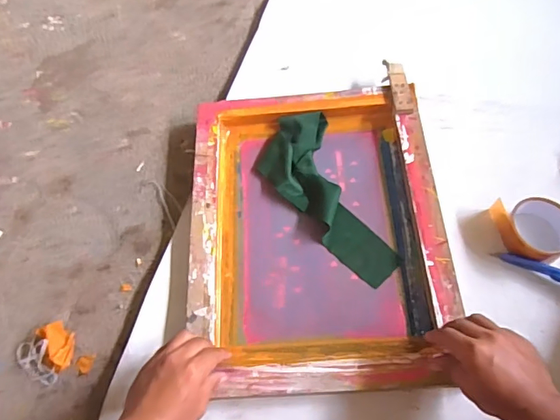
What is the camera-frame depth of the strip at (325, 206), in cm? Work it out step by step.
Edge pixels: (282, 116), (372, 287)
Physical span across the view ~ 29.8 cm
Span in pixels = sqrt((372 - 282)**2 + (287 - 116)**2) = 193 px
Focal length ~ 460 px
Depth = focal length * physical span / span in pixels = 460 * 29.8 / 193 = 71.0 cm
